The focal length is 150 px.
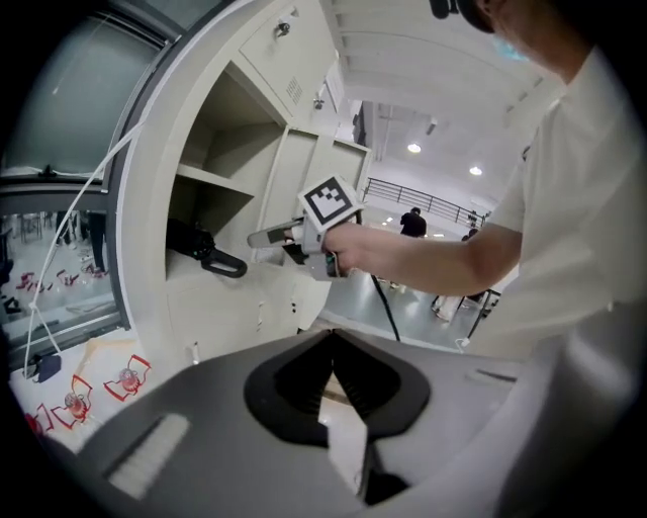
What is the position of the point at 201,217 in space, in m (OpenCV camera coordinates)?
(-0.498, -0.163, 0.505)

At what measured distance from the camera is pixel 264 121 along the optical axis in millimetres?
361

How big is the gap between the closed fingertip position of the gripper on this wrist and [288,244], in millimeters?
157

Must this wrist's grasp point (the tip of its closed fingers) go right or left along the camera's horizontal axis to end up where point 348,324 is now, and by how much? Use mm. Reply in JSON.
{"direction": "right", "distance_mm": 228}

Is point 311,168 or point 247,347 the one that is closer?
point 311,168

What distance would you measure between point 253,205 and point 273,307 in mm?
436

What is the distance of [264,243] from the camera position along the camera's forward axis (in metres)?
0.233

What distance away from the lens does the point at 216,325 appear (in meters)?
0.342

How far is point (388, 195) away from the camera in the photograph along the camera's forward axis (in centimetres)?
577.9

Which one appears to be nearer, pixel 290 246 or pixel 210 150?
pixel 290 246

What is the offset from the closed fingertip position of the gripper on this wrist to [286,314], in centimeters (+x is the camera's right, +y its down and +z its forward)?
(-22.8, 26.9, 71.4)

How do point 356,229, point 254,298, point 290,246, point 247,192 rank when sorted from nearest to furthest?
point 356,229, point 290,246, point 247,192, point 254,298

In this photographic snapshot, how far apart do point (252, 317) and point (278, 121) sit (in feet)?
2.080

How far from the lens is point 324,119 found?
1.668ft

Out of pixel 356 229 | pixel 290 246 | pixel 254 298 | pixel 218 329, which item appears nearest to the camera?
pixel 356 229

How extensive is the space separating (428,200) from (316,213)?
7076 millimetres

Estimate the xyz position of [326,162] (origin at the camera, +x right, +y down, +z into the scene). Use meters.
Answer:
(0.002, -0.272, 0.394)

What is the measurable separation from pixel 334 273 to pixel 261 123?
53.0cm

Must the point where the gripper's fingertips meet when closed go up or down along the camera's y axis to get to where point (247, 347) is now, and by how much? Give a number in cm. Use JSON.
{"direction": "down", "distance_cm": 30.0}

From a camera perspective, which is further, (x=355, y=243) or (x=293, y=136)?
(x=293, y=136)

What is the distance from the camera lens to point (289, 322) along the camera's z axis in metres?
0.905

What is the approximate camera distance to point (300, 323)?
1.155 meters

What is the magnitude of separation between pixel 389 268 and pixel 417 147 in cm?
650.6

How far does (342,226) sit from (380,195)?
21.550ft

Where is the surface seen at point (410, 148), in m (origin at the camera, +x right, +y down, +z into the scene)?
(3.151, -4.034, 4.476)

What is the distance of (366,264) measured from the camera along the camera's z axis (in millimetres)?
228

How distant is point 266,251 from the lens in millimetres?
436
